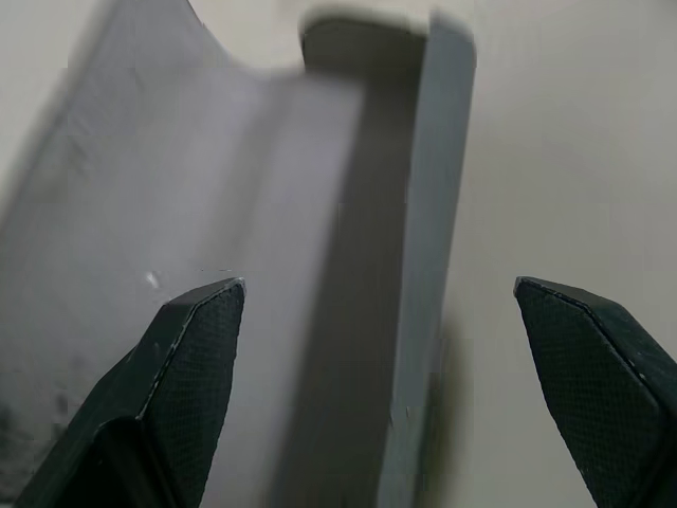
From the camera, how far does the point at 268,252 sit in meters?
0.129

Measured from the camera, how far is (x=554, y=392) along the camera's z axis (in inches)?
3.25

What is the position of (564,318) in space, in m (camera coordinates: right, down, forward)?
(0.044, 0.012, 0.080)

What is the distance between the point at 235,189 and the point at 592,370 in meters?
0.110

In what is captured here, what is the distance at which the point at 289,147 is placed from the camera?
0.470ft

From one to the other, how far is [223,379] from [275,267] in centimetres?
4.9

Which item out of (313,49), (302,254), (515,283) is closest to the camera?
(515,283)

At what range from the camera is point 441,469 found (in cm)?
9.5

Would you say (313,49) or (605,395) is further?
(313,49)

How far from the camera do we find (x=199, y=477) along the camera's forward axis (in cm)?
7.0

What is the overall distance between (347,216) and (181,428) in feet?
0.271

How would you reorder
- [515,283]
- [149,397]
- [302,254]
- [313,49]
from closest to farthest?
[149,397] → [515,283] → [302,254] → [313,49]

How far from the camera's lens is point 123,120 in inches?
5.48

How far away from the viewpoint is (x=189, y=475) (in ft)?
0.220

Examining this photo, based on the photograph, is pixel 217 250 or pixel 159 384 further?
pixel 217 250

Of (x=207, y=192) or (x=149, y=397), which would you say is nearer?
(x=149, y=397)

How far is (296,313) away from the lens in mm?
119

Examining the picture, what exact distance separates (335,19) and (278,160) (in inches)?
2.48

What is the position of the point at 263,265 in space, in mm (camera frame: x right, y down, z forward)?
(-22, 2, 127)

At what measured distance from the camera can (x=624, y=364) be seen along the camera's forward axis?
0.207ft

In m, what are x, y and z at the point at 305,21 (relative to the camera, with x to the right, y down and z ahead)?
(-0.012, -0.091, 0.158)

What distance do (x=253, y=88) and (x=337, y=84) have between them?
0.031 metres

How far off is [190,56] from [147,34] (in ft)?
0.066
